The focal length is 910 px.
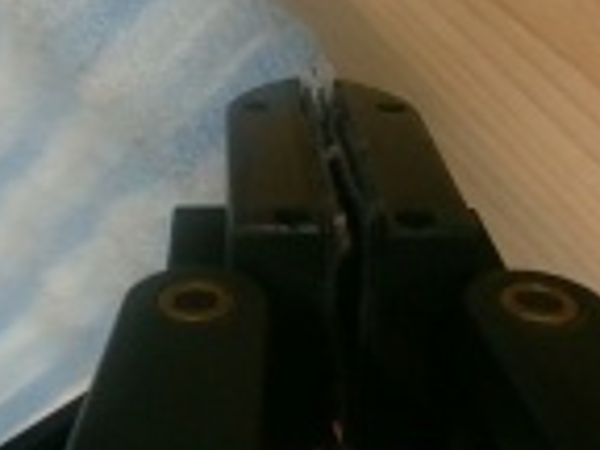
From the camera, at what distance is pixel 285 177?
0.304ft

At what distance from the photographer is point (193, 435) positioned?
0.205ft

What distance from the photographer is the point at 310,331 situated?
8.6cm

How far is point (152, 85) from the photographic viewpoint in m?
0.169

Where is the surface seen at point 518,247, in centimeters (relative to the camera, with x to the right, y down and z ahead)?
(5.0, 0.5, 21.8)

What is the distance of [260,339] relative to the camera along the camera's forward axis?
72mm

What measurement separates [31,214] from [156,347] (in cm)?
13.5

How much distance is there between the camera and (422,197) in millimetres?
89

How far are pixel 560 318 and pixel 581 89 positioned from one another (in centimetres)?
15.8

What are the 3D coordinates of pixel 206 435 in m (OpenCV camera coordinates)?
(-0.006, 0.014, 0.062)

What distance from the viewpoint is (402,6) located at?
21.8cm

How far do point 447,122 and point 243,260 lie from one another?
0.142 m

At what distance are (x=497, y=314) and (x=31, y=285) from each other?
14.2 cm

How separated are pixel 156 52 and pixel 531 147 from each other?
0.323 ft

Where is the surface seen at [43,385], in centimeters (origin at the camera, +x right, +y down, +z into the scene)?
(-5.6, 3.5, 19.7)

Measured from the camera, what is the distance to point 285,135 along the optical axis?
0.108 m

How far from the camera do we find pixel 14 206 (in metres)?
0.197

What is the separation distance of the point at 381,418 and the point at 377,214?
19mm
